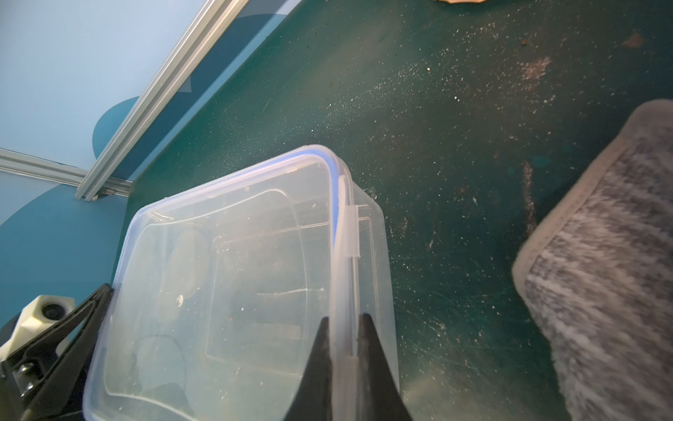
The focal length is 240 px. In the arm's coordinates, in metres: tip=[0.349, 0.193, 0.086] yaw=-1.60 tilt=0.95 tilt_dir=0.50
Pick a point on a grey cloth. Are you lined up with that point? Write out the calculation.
Grey cloth: pixel (600, 254)
Going straight down, the gripper lands at: (408, 313)
Error right in the picture ≈ 0.092 m
Error up in the picture ≈ 0.029 m
Picture right, in the arm's axes = (cos(yaw), sin(yaw)) = (cos(-1.60), sin(-1.60)) = (-0.029, -1.000)
Picture up, in the arm's axes = (-sin(yaw), cos(yaw)) = (1.000, -0.029)
Move = error right · picture right + error up · picture up = 0.092 · (-0.029, -1.000) + 0.029 · (1.000, -0.029) = (0.026, -0.093) m
Target = tip + move = (0.349, 0.193) + (0.026, -0.093) = (0.375, 0.100) m
Length of the move = √(0.026² + (-0.093)²) = 0.097 m
Lined up (within 0.02 m)? 0.097 ≥ 0.02, so no
